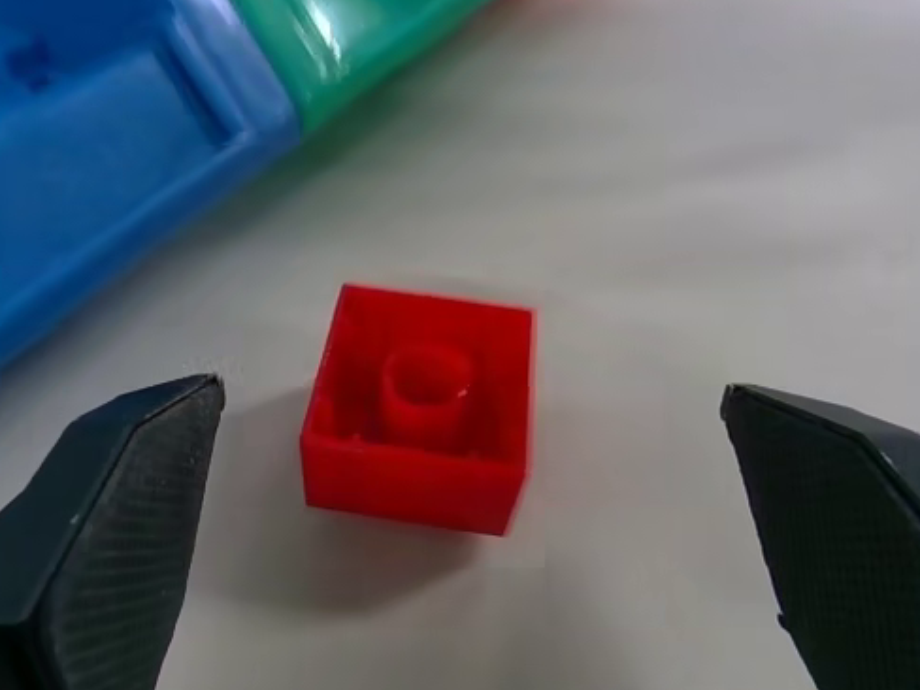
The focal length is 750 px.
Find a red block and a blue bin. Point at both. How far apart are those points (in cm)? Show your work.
Red block: pixel (421, 398), depth: about 10.9 cm
Blue bin: pixel (12, 31), depth: about 14.7 cm
Gap across the image: about 10.9 cm
Depth gap = 14.7 - 10.9 = 3.8 cm
Distance = sqrt(gap across the image^2 + depth gap^2) = sqrt(10.9^2 + 3.8^2) = 11.5 cm
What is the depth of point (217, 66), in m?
0.122
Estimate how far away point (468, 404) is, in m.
0.107
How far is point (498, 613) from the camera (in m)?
0.110
